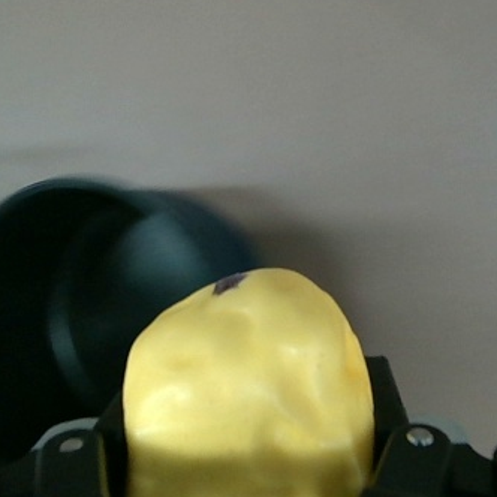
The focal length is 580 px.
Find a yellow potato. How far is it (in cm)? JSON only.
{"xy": [244, 401], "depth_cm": 12.1}
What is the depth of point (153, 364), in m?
0.13
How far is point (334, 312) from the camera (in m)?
0.14
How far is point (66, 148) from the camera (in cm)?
39.2
